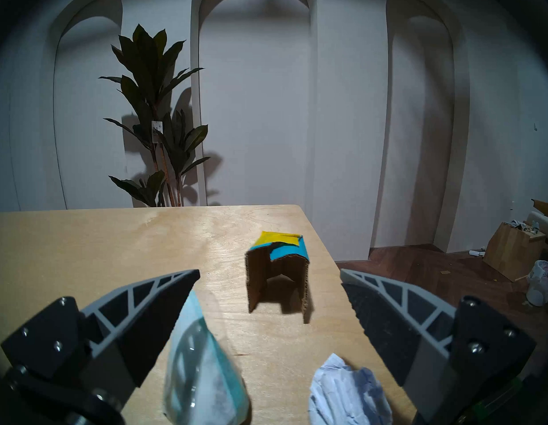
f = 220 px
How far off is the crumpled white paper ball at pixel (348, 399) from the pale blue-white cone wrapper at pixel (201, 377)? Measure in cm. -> 8.3 centimetres
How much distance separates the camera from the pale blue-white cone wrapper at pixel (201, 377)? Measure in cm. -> 10.1 centimetres
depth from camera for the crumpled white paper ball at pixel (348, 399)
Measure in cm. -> 10.5 centimetres
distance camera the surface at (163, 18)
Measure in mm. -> 1105 millimetres
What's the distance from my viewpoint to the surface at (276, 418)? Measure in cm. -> 11.1 centimetres
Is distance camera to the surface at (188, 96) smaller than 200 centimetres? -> yes
